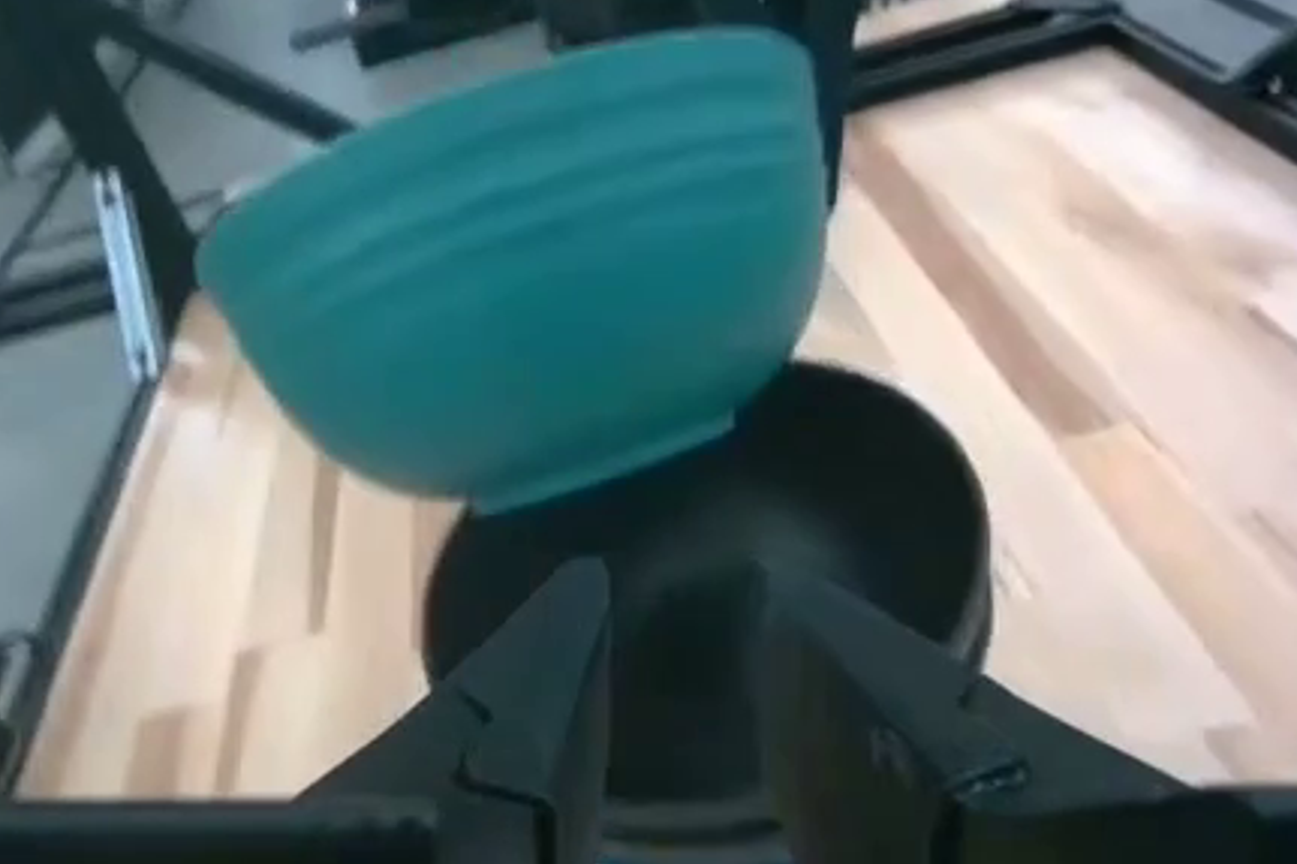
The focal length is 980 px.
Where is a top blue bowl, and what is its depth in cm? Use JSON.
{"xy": [513, 287], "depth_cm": 16.7}
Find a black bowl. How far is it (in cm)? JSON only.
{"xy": [829, 492], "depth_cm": 26.0}
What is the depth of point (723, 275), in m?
0.177
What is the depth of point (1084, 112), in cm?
65.9
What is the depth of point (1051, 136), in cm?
64.6
